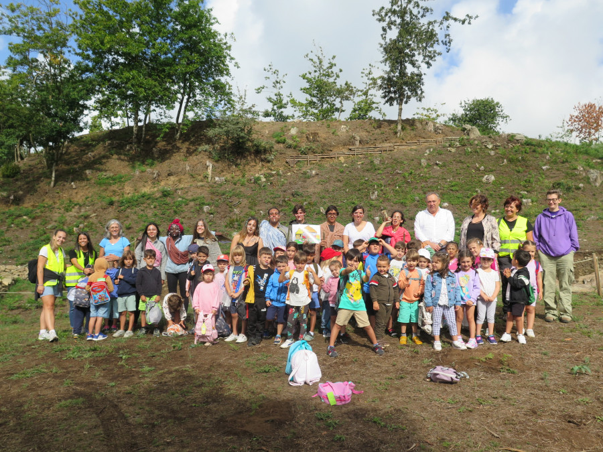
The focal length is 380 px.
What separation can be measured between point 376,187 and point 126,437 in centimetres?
1883

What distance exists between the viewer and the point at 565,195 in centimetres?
1850

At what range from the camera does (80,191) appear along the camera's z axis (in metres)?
22.2

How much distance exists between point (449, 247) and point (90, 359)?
18.9ft

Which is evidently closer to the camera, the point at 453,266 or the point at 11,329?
the point at 453,266

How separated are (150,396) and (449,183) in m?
19.6

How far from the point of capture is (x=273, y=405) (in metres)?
4.03

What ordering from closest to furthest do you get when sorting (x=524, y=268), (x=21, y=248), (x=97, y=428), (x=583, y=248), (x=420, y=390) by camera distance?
(x=97, y=428)
(x=420, y=390)
(x=524, y=268)
(x=583, y=248)
(x=21, y=248)

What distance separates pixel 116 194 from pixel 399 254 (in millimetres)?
20305

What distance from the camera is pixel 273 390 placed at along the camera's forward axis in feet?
14.4

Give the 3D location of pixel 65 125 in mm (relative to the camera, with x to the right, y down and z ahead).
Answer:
(-12789, -5458, 20438)

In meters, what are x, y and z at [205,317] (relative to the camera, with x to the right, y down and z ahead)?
(-1.57, 1.49, 6.16)

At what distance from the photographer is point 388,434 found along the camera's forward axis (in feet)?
11.3

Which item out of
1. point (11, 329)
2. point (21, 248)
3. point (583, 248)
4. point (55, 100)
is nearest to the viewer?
point (11, 329)

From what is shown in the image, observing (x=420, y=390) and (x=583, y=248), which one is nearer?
(x=420, y=390)

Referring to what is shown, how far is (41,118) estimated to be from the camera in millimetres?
19828

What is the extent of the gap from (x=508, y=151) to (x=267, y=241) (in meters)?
20.8

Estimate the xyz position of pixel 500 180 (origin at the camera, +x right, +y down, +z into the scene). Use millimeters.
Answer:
(10725, -2451, 20250)

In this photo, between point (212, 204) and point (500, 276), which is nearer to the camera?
point (500, 276)

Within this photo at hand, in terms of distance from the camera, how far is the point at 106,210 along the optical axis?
67.3ft

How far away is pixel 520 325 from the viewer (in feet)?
18.9

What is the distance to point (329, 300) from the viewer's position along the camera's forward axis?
6.10 meters

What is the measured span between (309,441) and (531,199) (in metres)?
18.9
